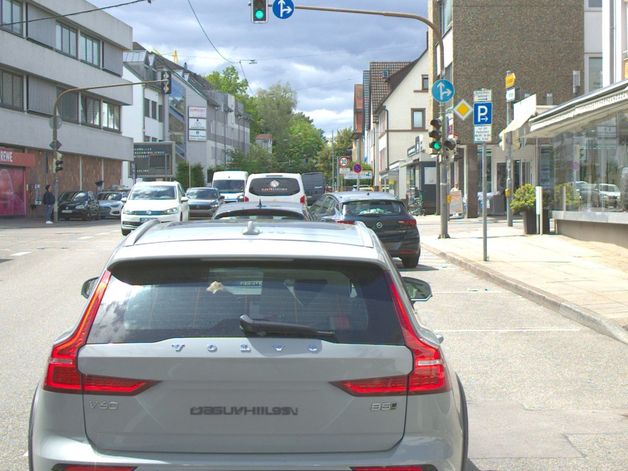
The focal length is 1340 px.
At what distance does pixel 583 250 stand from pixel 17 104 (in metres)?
41.4

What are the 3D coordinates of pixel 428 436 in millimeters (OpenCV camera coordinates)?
(431, 750, 5064)

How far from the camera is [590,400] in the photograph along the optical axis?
10620 mm

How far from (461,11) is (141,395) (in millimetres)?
53811

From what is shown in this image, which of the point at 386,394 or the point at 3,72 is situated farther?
the point at 3,72

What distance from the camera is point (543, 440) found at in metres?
8.94

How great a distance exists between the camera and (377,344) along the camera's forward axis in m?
5.05

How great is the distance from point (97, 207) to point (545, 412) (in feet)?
180

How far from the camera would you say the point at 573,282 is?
804 inches

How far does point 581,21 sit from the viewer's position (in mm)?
51866

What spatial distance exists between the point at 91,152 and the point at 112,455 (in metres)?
73.5

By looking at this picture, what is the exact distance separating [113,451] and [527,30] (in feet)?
159

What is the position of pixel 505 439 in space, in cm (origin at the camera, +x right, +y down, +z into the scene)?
(127, 135, 893)

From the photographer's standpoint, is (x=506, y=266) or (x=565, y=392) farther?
(x=506, y=266)

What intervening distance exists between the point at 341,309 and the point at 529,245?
78.7 ft

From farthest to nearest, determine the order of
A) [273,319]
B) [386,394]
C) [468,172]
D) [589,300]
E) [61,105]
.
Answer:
1. [61,105]
2. [468,172]
3. [589,300]
4. [273,319]
5. [386,394]

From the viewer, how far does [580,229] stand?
32283mm

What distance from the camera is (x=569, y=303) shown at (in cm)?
1738

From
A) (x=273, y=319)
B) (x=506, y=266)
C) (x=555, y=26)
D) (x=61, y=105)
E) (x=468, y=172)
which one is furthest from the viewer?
(x=61, y=105)

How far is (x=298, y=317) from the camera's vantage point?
6780 mm

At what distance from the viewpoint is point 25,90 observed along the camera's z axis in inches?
2573

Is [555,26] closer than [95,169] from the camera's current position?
Yes

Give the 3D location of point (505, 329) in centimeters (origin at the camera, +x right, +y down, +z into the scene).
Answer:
(223, 108, 1567)
